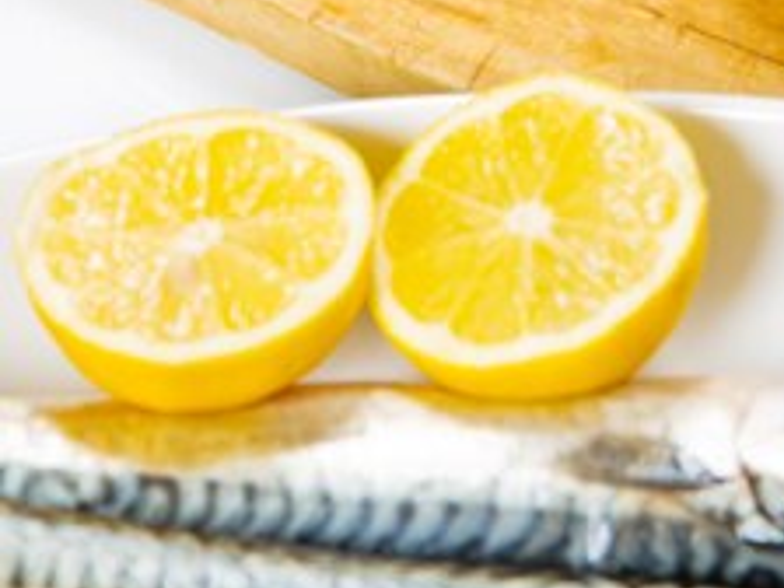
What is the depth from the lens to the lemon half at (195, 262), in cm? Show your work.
Edge pixels: (15, 257), (372, 257)
True span parallel to the image plane ~ 6.1 cm
Span in the image = 372 - 15 = 357 px
Focal length ~ 4360 px
Distance from the camera = focal length * true span / span in the image = 4360 * 6.1 / 357 = 74.5 cm
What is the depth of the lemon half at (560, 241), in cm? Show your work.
Edge pixels: (374, 241), (706, 241)
True span parallel to the image plane ~ 5.7 cm
Span in the image = 706 - 374 = 332 px
Distance from the camera = focal length * true span / span in the image = 4360 * 5.7 / 332 = 74.9 cm
